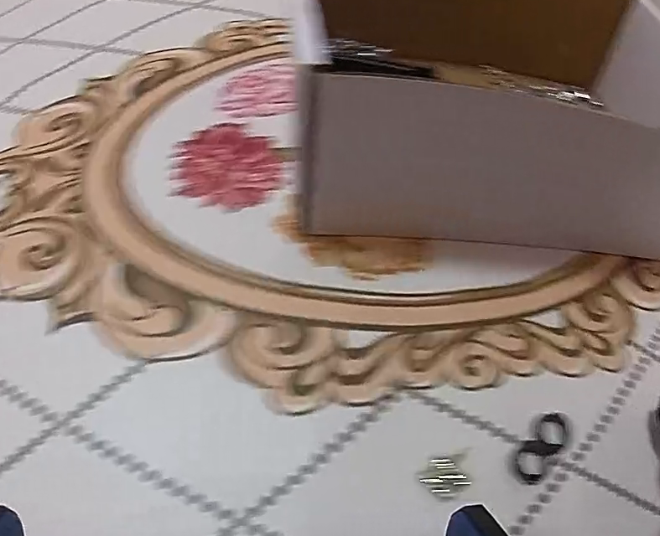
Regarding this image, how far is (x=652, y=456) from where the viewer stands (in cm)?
15.1

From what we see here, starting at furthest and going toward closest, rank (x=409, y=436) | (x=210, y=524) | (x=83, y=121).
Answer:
(x=83, y=121), (x=409, y=436), (x=210, y=524)

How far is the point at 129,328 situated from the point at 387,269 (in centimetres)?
8.8

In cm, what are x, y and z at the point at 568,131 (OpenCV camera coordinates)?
(7.2, -4.3, 13.9)

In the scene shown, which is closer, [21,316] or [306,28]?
[306,28]

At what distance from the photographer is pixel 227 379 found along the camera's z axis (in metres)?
0.150

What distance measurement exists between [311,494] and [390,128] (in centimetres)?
10.4

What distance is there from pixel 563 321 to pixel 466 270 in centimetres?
4.1

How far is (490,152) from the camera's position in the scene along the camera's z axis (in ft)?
0.485

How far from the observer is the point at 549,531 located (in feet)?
0.440

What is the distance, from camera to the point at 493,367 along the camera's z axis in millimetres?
161

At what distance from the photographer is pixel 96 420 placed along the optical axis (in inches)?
5.43

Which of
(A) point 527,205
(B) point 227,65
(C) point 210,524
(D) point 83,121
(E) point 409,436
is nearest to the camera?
(C) point 210,524

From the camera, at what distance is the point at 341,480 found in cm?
13.7

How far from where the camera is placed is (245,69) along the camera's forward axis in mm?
232

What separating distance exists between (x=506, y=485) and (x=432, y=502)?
0.083ft

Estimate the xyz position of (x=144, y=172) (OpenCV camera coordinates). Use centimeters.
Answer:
(-7.1, -3.9, 19.1)

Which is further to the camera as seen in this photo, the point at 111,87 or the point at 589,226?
the point at 111,87

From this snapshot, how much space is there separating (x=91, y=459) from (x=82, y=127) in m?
0.147

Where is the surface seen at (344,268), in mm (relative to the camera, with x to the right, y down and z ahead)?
(5, 0, 175)

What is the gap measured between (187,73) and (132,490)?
0.616 ft

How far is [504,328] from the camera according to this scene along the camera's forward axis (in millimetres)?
170

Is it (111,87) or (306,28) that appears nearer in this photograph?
(306,28)
